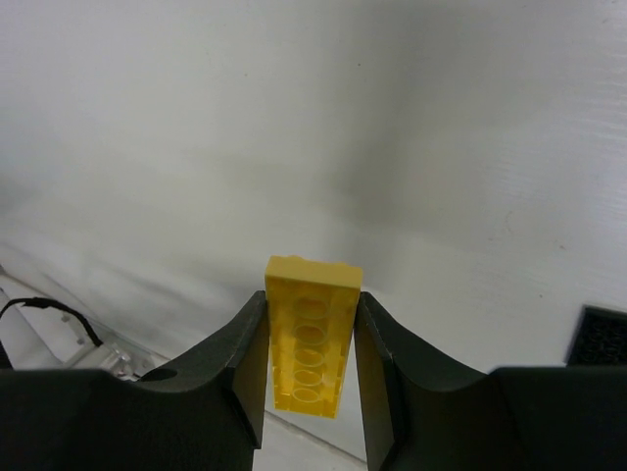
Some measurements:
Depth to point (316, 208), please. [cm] 23.2
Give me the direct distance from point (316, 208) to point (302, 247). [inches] 1.5
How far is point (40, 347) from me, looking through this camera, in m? 0.862
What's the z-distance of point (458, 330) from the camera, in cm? 23.6
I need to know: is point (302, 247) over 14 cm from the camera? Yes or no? yes
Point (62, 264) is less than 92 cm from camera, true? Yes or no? yes
